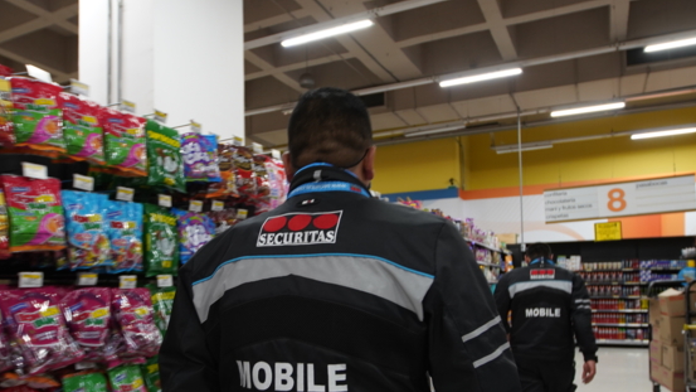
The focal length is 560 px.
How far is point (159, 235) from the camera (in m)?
2.04
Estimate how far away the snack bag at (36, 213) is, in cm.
161.3
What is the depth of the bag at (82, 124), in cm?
180.6
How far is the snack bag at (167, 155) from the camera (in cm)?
209.8
